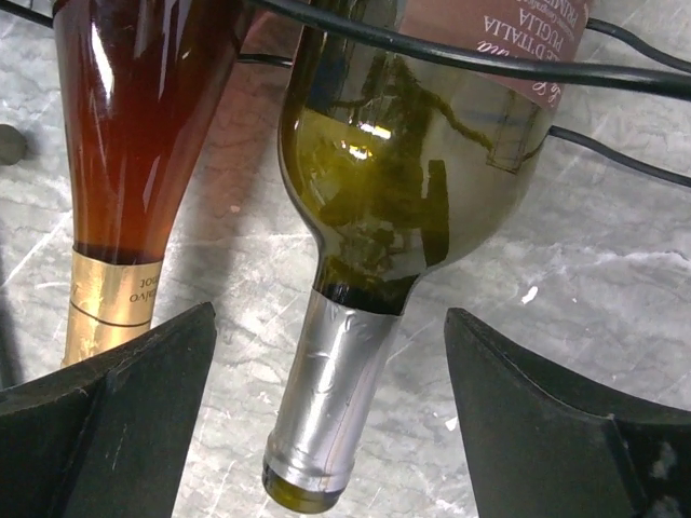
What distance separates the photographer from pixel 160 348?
0.347 feet

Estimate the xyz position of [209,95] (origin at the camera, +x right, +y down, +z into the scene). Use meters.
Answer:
(-0.044, -0.053, 0.150)

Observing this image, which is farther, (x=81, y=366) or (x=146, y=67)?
(x=146, y=67)

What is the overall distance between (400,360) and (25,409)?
0.517 ft

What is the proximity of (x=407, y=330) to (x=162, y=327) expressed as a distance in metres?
0.112

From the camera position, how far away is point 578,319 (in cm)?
19.2

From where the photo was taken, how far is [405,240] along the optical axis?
12.2cm

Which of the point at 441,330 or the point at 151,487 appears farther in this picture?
the point at 441,330

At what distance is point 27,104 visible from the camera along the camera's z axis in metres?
0.207

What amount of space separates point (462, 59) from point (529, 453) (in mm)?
68

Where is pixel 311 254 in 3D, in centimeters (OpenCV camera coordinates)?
(-1.5, -0.2, 20.2)

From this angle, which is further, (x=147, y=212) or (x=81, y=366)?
(x=147, y=212)

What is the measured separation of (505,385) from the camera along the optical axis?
0.292 ft

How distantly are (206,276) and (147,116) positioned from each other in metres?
0.087

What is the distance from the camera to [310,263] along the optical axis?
20.3cm

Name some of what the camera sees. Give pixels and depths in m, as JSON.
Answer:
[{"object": "green wine bottle", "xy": [398, 162], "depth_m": 0.113}, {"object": "gold collar", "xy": [111, 303], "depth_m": 0.160}, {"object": "amber bottle", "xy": [138, 120], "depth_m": 0.141}, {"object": "label", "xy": [517, 26], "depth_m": 0.102}]

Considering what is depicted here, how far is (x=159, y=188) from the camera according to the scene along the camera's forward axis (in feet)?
0.501

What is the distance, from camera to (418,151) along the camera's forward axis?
11.2 centimetres
